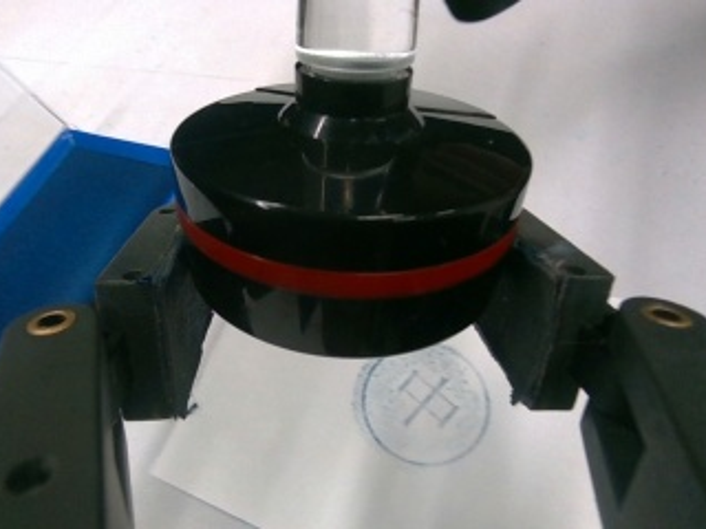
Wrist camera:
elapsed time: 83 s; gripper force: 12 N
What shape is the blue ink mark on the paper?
The ink mark is a circle with crossed lines inside it.
Length of the straight line joining point (243, 448) and point (543, 325) (cm)? A rough figure will do. Number only.
12
Depth of point (477, 60) minus depth of point (56, 294) (cm)? A rough figure will do. Number only.
6
Not the pixel distance, the real one: how far is point (400, 455) from the spot at (345, 232) (cm)? A rough figure will do. Number only.
11
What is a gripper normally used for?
It is used for grasping and holding objects.
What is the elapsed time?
83 s
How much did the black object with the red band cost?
Can't tell from the photo.
